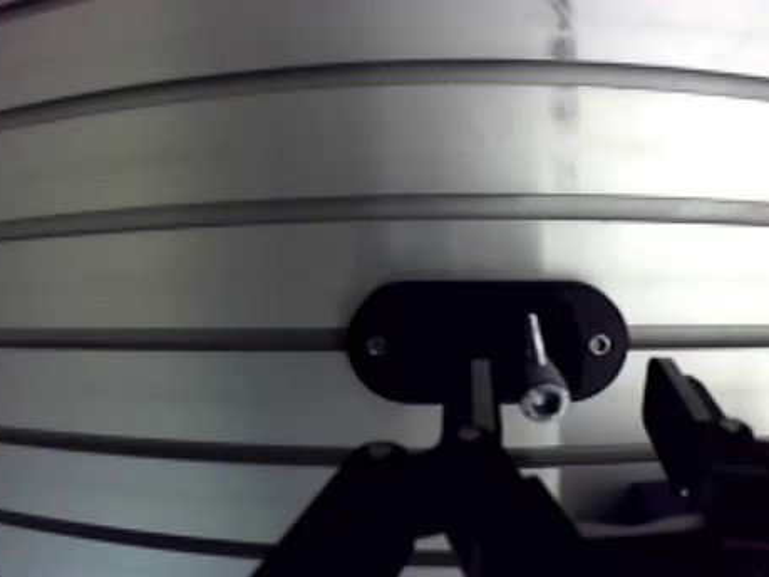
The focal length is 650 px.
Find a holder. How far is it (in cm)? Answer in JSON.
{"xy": [423, 344], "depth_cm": 23.4}
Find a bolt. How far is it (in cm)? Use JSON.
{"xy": [536, 373], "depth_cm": 19.8}
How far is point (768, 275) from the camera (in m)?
0.24
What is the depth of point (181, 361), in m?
0.25
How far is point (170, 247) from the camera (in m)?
0.24
